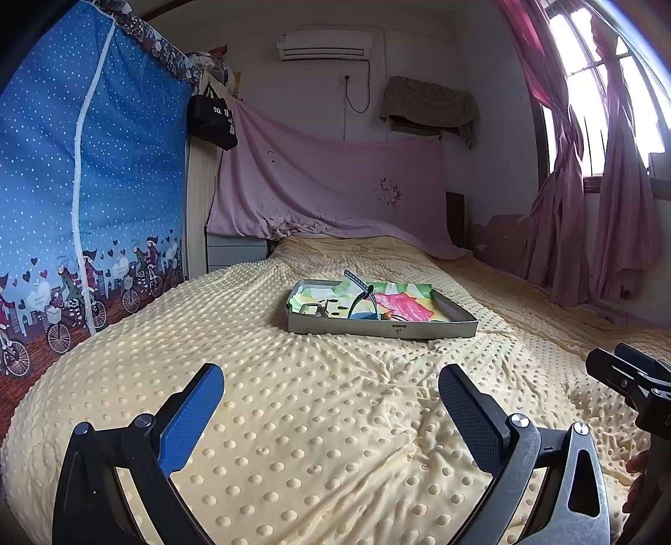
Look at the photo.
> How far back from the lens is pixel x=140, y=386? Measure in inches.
8.4 in
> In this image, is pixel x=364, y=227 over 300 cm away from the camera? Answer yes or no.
no
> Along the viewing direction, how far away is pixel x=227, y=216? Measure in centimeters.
151.2 cm
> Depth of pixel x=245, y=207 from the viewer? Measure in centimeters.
153.3 cm
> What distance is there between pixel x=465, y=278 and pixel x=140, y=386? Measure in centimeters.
136.2 cm
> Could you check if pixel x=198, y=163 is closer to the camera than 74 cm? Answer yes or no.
no
